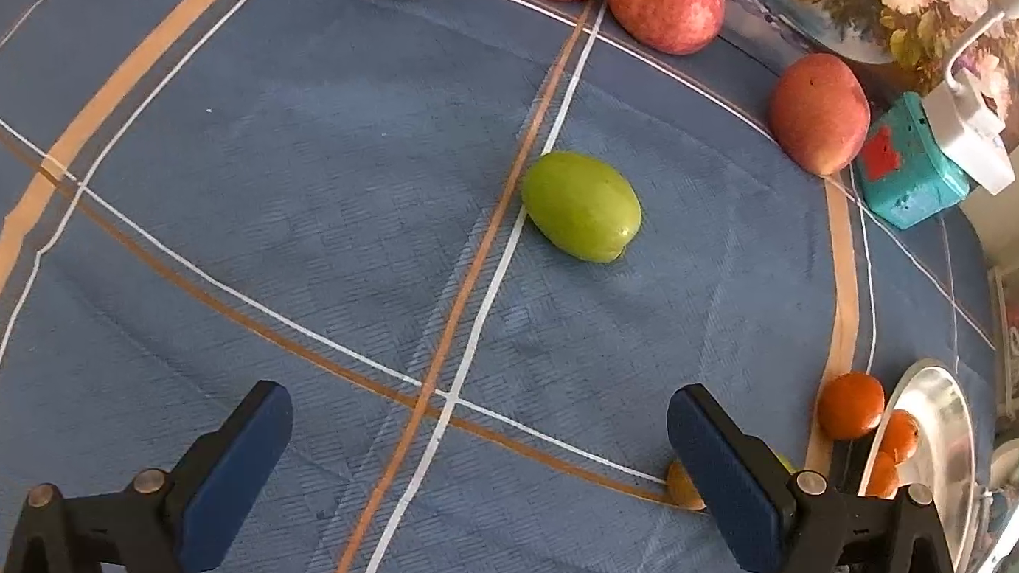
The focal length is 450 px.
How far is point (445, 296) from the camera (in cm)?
17.0
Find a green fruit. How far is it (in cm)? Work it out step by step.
Pixel: (585, 206)
Opposite edges: (532, 166), (629, 242)
Size in pixels = sqrt((629 - 532)**2 + (242 - 166)**2) = 123 px
Actual size ~ 4.8 cm
Depth = focal length * actual size / size in pixels = 450 * 4.8 / 123 = 17.6 cm
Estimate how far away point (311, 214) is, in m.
0.172
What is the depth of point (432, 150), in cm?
19.2
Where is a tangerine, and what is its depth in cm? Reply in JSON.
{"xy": [851, 406], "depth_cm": 15.7}
